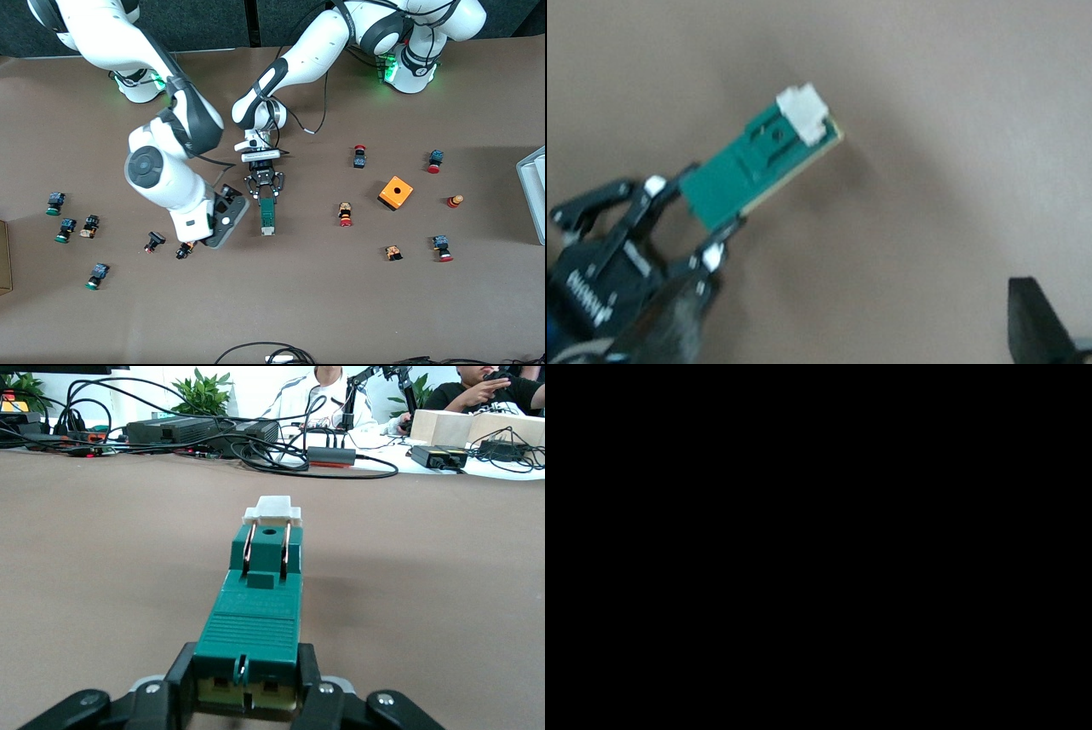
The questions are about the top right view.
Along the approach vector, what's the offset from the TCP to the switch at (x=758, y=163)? 22.0 cm.
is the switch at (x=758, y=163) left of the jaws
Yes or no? Yes.
